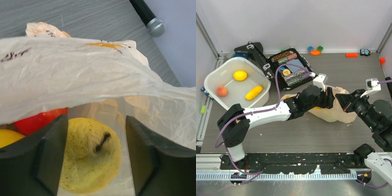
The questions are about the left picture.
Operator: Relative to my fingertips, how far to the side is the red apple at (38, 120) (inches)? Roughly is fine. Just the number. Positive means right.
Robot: -3
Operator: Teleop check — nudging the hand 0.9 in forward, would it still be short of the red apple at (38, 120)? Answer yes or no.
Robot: Yes
